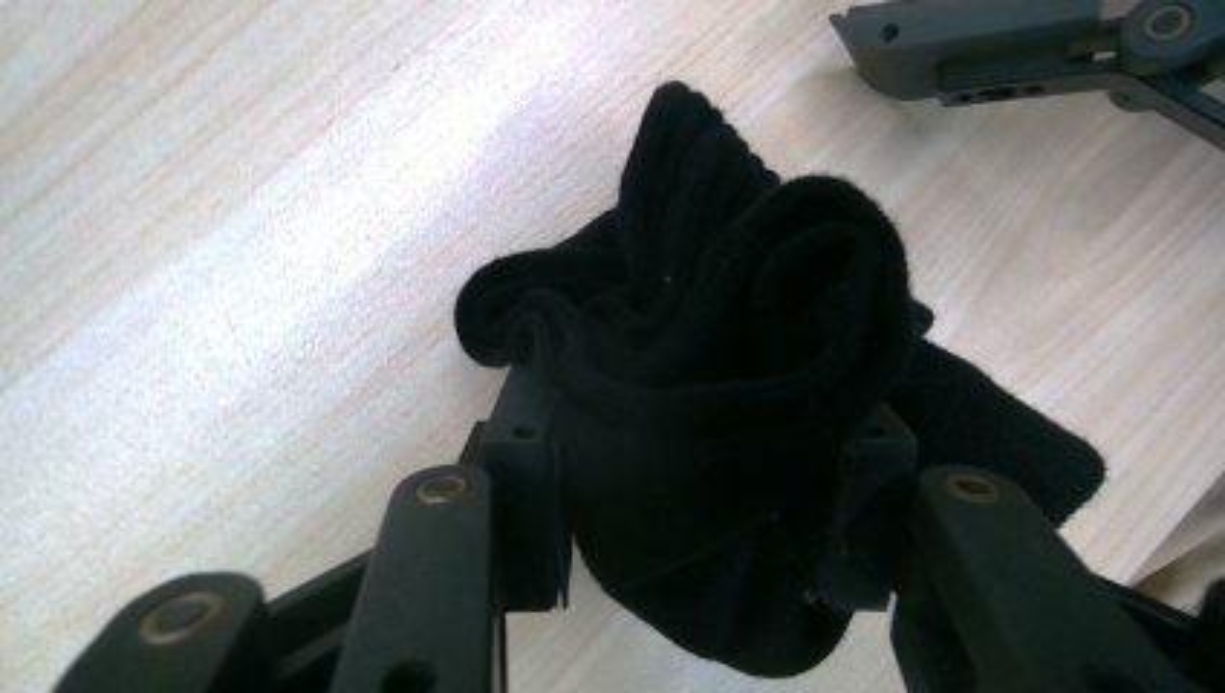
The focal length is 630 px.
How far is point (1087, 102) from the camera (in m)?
0.142
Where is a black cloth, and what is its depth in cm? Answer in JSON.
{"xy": [717, 321], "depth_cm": 7.6}
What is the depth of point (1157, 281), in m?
0.149
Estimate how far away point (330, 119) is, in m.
0.109
